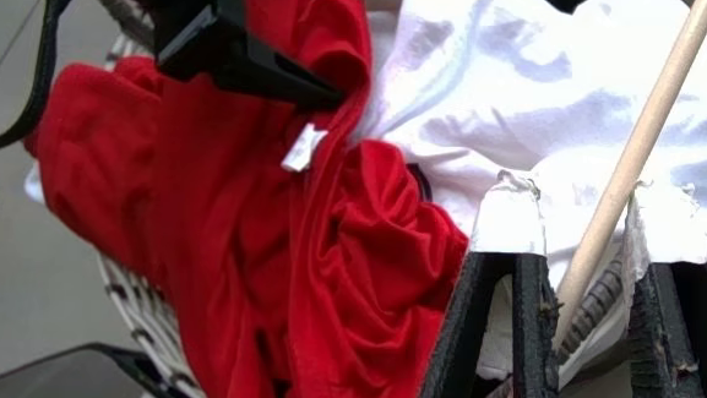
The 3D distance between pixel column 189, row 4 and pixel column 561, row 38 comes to 17.5 cm.
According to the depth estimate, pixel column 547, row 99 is 38.5 cm from the camera.
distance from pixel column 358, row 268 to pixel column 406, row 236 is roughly 2.6 cm
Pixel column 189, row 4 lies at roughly 36.9 cm from the camera.
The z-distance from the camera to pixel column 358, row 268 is 36.8 cm.
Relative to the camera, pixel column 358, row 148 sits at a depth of 39.6 cm.
